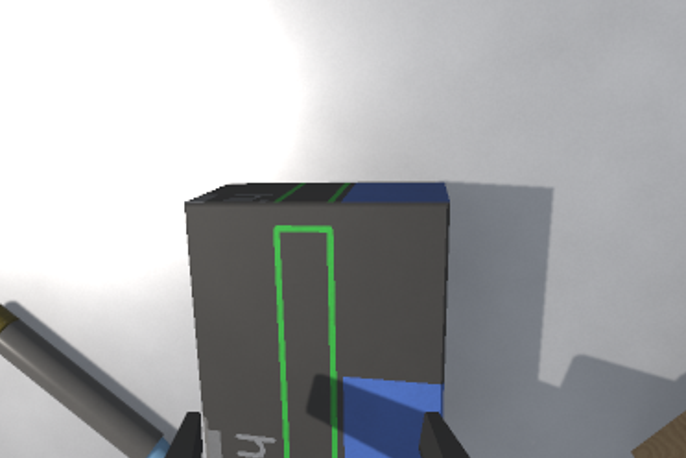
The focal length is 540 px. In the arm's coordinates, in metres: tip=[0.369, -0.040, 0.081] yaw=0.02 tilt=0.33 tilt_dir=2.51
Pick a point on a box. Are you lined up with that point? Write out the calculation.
Box: at (321, 338)
Spot straight below the gripper: (327, 384)
Error right in the picture ≈ -0.002 m
Error up in the picture ≈ 0.014 m
Picture right, in the arm's axes = (cos(yaw), sin(yaw)) = (cos(0.02), sin(0.02)) = (1.000, 0.020)
Picture up, in the arm's axes = (-sin(yaw), cos(yaw)) = (-0.020, 1.000)
Move = error right × picture right + error up × picture up = -0.002 × (1.000, 0.020) + 0.014 × (-0.020, 1.000) = (-0.002, 0.014) m
Goal = tip + move = (0.369, -0.040) + (-0.002, 0.014) = (0.367, -0.026) m
Distance to move = √((-0.002)² + 0.014²) = 0.014 m
Lined up (within 0.02 m)? 0.014 < 0.02, so yes
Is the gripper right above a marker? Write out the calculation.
Marker: at (74, 388)
Spot straight below the gripper: (327, 384)
Error right in the picture ≈ -0.098 m
Error up in the picture ≈ -0.029 m
Picture right, in the arm's axes = (cos(yaw), sin(yaw)) = (cos(0.02), sin(0.02)) = (1.000, 0.020)
Picture up, in the arm's axes = (-sin(yaw), cos(yaw)) = (-0.020, 1.000)
Move = error right × picture right + error up × picture up = -0.098 × (1.000, 0.020) + (-0.029) × (-0.020, 1.000) = (-0.097, -0.031) m
Goal = tip + move = (0.369, -0.040) + (-0.097, -0.031) = (0.272, -0.071) m
Distance to move = √((-0.097)² + (-0.031)²) = 0.102 m
Lined up (within 0.02 m)? 0.102 ≥ 0.02, so no
